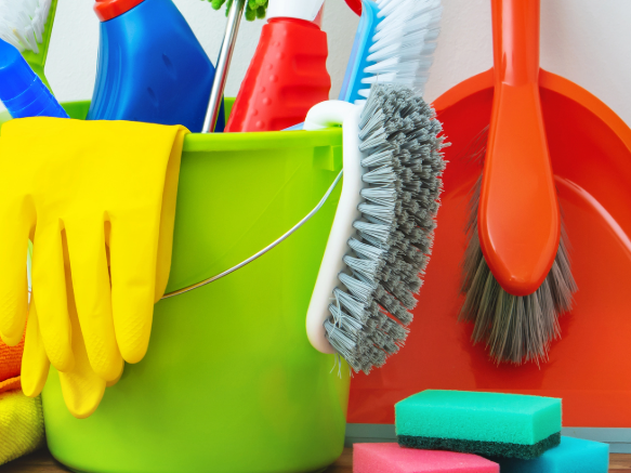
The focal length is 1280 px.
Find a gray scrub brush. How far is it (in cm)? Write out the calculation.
Pixel: (378, 223)
Edges: (357, 369), (396, 86)
Size in the image = sqrt((396 - 357)**2 + (369 - 86)**2) = 286 px
True size ~ 15.7 cm
Depth = focal length * true size / size in the image = 1280 * 15.7 / 286 = 70.3 cm
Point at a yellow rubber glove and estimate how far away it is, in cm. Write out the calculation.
Pixel: (82, 246)
Edges: (71, 411), (95, 120)
Size in the image = sqrt((95 - 71)**2 + (411 - 120)**2) = 292 px
True size ~ 16.3 cm
Depth = focal length * true size / size in the image = 1280 * 16.3 / 292 = 71.5 cm
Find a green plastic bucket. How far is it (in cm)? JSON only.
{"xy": [225, 332], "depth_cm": 73.1}
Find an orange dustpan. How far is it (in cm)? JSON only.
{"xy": [617, 272], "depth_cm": 87.9}
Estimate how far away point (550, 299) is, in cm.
85.5
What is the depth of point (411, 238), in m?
0.718
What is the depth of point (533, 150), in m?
0.867
